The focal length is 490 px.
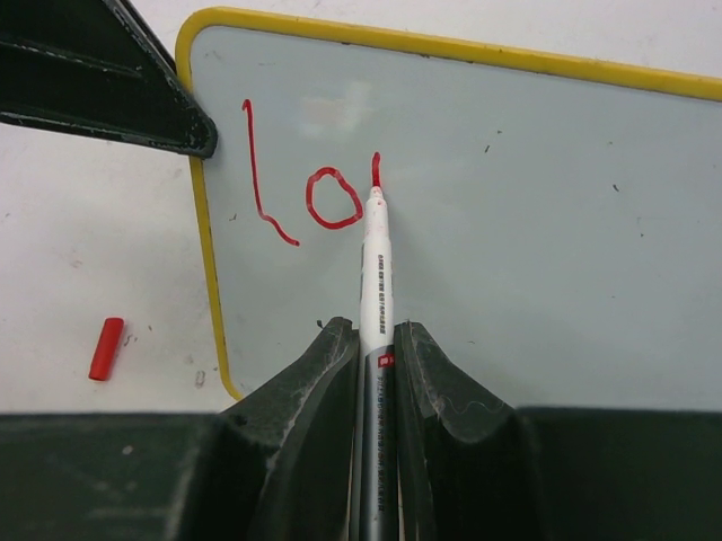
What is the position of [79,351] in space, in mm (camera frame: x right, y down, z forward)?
(-193, 55, 343)

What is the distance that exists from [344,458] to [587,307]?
128 mm

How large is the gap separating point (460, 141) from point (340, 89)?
0.046 meters

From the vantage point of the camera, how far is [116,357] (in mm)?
339

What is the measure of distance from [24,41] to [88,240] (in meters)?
0.257

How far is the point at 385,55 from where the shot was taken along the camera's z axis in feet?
0.528

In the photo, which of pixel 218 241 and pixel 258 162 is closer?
pixel 258 162

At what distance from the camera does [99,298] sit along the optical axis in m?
0.361

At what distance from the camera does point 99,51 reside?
167mm

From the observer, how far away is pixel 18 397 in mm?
333

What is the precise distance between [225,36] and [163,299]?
228mm

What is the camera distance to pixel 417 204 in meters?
0.186

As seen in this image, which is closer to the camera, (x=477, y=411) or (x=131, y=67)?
(x=477, y=411)

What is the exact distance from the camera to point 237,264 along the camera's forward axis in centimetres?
23.2

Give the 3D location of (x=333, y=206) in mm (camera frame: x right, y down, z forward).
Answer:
(-11, -26, 199)

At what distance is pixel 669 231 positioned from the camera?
0.523ft

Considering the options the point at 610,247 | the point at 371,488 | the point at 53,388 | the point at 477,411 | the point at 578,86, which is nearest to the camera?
the point at 477,411
